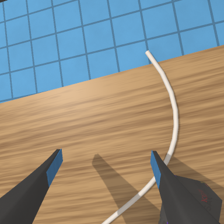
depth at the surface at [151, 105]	201 mm
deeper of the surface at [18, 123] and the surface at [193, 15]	the surface at [18, 123]
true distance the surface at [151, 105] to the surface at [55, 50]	161 mm
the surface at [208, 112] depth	186 mm
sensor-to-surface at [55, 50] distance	236 mm
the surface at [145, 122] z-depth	202 mm
